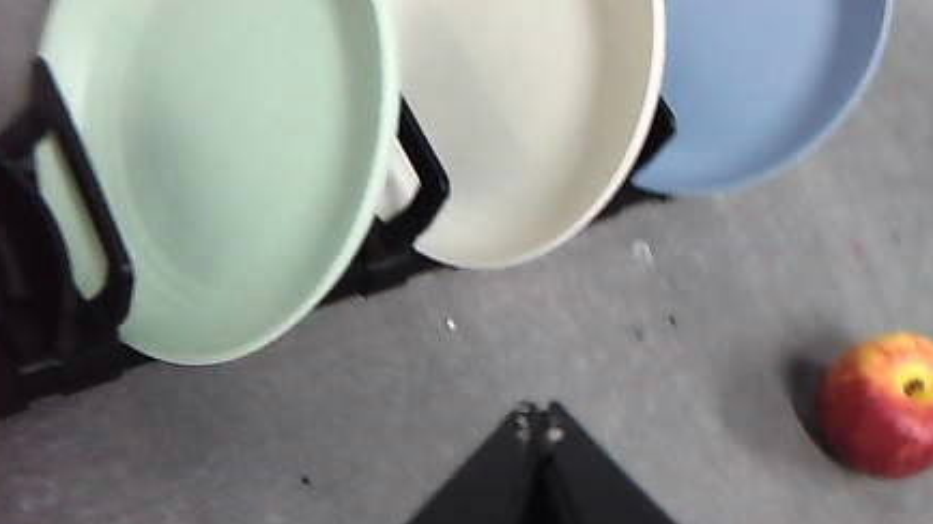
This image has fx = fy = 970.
If the apple is your reference, is the green plate at x=213, y=44 up or down in this image?
up
Quick one: is the green plate at x=213, y=44 right or left of the gripper in the frame?
left
which way sideways does the apple need to go in the picture to line up with the gripper?
left
